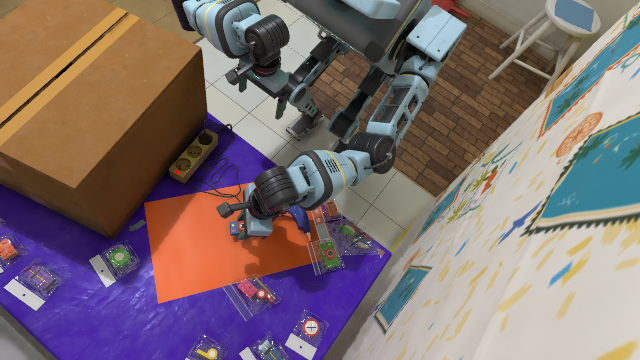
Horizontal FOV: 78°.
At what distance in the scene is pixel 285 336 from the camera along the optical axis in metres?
0.87

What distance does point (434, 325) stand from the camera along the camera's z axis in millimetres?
507

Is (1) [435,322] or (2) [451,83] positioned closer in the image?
(1) [435,322]

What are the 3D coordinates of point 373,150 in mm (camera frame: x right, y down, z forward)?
(124, -69, 926)

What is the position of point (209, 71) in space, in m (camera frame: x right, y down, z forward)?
(-0.543, -0.533, 1.953)

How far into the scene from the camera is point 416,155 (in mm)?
1956

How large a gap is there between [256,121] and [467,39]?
146.3 centimetres

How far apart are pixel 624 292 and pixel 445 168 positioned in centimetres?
177.3

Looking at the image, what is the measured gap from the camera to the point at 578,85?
2.259 feet

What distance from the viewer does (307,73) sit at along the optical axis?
4.799 ft

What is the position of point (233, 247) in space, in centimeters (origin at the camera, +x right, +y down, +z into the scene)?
(-20.5, 16.0, 94.2)

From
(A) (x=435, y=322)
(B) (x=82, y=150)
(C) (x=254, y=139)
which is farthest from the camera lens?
(C) (x=254, y=139)

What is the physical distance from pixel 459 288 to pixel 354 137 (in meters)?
0.53

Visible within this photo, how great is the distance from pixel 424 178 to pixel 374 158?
1.04 meters

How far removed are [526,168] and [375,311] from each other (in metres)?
0.51

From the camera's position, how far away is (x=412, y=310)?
0.66 meters

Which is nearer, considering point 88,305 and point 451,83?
point 88,305

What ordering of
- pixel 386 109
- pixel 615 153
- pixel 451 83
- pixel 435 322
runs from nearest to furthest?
pixel 615 153 < pixel 435 322 < pixel 386 109 < pixel 451 83

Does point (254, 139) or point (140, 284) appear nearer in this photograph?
point (140, 284)

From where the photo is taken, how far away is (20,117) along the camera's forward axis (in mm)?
715

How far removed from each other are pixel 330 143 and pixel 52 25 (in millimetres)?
1237

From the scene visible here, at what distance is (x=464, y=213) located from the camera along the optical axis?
79.9 centimetres

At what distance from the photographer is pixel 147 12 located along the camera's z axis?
205.4 cm
